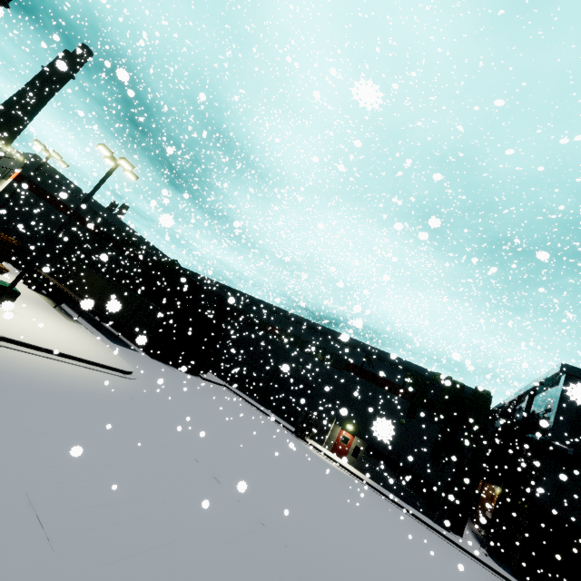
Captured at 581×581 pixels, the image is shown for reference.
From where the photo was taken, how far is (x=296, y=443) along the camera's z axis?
24.0m

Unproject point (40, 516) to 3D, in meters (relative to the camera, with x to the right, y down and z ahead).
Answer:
(-4.50, 4.06, 5.23)

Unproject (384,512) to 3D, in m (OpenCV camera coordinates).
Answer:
(5.93, 14.02, 18.34)

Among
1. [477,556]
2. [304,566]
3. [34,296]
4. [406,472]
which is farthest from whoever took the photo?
[406,472]

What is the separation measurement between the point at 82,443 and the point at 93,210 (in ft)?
118

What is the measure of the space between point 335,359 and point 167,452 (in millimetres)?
23137

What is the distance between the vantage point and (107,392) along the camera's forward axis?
490 inches

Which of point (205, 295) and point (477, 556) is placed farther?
point (205, 295)

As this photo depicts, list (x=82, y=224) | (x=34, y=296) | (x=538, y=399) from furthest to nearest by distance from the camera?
(x=82, y=224), (x=538, y=399), (x=34, y=296)

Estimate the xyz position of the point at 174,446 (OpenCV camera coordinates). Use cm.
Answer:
(-439, 590, 1102)

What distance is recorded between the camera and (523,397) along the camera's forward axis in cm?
3322

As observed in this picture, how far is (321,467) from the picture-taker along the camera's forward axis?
20641 millimetres

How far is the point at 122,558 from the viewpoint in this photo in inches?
209

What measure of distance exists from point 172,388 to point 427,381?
2202 cm

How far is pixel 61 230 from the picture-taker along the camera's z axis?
15.6 metres

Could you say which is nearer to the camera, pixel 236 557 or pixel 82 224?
pixel 236 557

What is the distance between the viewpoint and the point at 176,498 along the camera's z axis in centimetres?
794

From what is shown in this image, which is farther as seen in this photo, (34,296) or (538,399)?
(538,399)

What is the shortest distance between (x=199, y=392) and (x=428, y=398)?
65.7 ft

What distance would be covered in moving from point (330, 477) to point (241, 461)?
9.03 m

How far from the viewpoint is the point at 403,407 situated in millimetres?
26812

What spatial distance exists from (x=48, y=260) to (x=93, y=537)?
38.0 meters

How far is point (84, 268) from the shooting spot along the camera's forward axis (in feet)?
95.8
